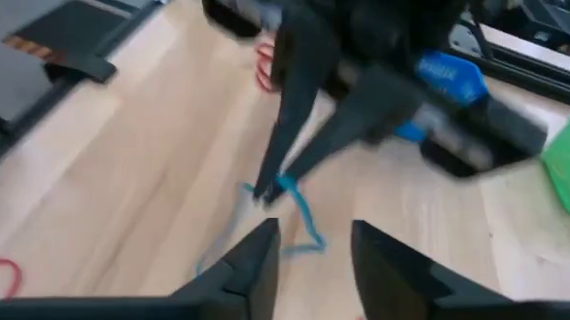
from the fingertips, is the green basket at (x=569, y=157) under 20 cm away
No
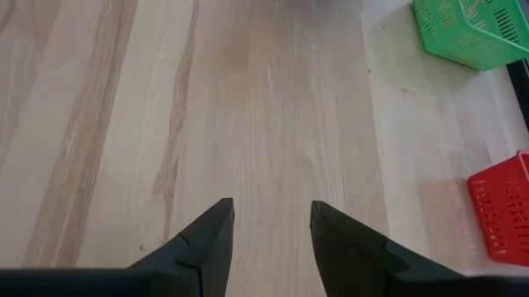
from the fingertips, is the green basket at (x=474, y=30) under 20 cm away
No
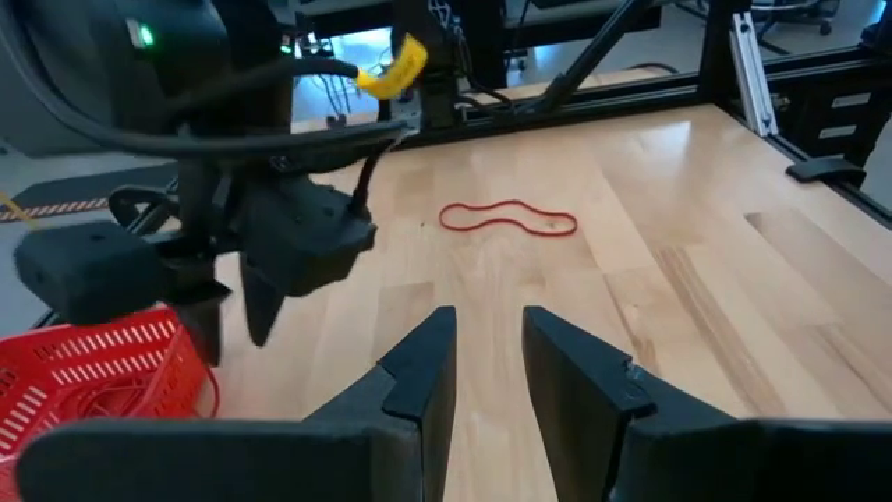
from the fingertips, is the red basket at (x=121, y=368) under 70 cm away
Yes
